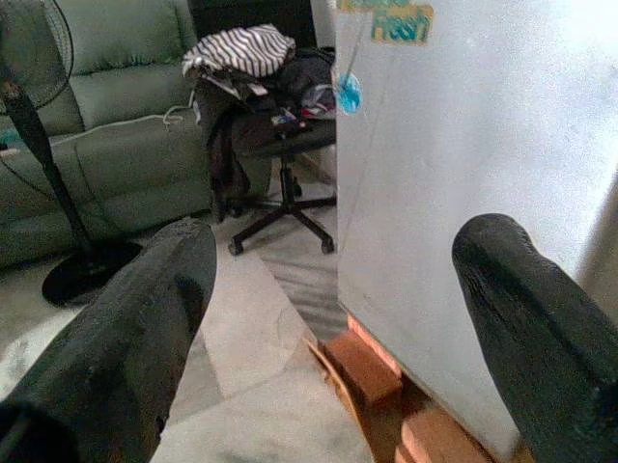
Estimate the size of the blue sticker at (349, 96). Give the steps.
True span ≈ 6.1 cm
Edge pixels: (349, 73), (349, 113)
Span in pixels = 113 - 73 = 40 px
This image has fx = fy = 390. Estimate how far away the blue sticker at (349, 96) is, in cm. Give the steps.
Depth = focal length * true span / span in pixels = 390 * 6.1 / 40 = 59.5 cm
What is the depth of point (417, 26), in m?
0.468
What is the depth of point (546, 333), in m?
0.066
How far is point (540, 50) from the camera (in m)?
0.362
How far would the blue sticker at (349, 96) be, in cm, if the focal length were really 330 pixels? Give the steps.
Depth = focal length * true span / span in pixels = 330 * 6.1 / 40 = 50.3 cm
